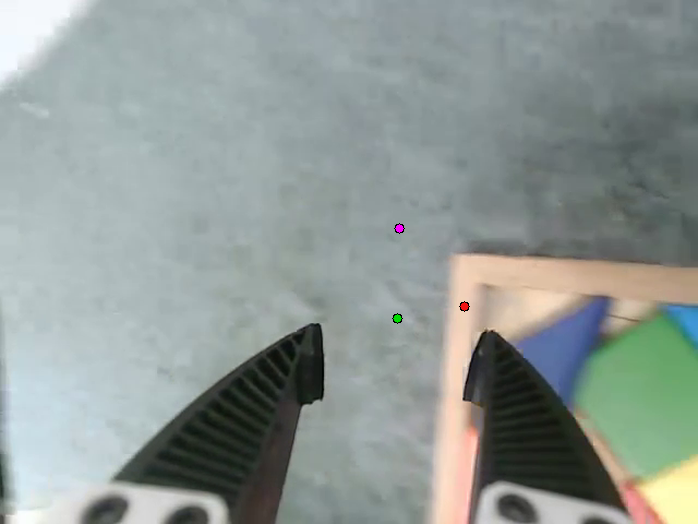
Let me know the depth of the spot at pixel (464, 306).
19.1 centimeters.
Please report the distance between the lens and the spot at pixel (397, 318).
22.4 centimeters.
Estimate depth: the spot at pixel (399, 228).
21.8 centimeters.
